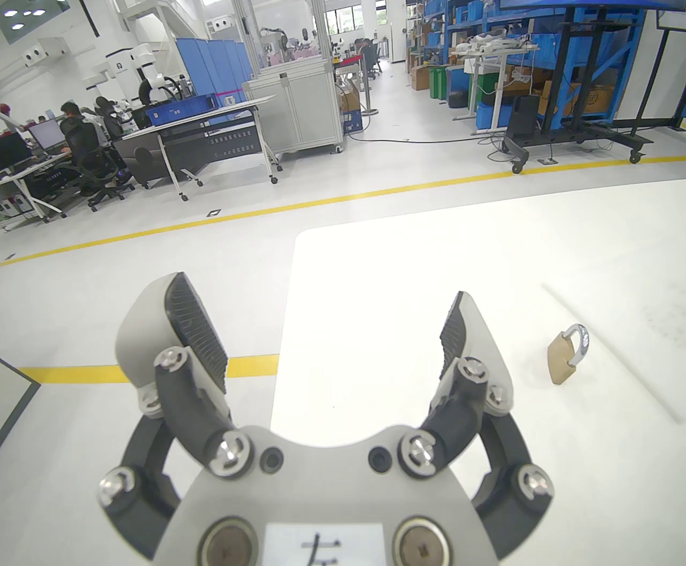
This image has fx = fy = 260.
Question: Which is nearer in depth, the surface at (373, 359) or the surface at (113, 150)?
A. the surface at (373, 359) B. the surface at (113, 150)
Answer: A

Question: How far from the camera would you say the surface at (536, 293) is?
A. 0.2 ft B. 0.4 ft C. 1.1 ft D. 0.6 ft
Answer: C

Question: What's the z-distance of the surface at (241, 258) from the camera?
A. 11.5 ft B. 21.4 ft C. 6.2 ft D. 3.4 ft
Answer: C

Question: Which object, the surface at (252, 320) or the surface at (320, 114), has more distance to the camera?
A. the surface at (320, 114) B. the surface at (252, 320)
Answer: A

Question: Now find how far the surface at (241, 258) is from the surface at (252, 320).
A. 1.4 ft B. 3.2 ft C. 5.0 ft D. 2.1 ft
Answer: D

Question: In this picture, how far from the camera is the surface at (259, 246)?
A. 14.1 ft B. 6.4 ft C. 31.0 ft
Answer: B

